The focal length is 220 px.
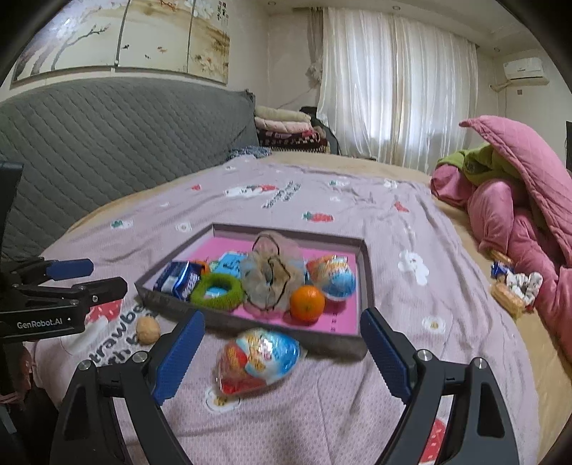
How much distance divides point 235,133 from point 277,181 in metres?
0.970

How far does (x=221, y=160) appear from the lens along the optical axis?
4.304 ft

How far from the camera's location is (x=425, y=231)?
0.463 meters

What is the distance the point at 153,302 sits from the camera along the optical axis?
247mm

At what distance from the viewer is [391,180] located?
2.755 ft

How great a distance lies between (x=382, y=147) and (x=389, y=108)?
53.7 centimetres

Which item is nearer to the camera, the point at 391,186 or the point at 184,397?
the point at 184,397

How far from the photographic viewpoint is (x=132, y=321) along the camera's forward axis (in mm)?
229

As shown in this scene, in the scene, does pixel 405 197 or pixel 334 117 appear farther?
pixel 334 117

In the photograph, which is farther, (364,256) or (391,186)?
(391,186)

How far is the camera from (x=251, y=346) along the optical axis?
0.165 m

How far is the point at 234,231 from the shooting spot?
0.430 m

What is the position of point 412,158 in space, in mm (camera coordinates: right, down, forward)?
(1610, -1157, 2247)

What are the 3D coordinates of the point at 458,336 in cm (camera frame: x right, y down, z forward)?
(22.7, 11.3, 20.3)

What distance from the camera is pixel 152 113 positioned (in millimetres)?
735

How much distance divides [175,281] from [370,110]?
283.6 cm

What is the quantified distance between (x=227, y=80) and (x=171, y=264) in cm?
202.1
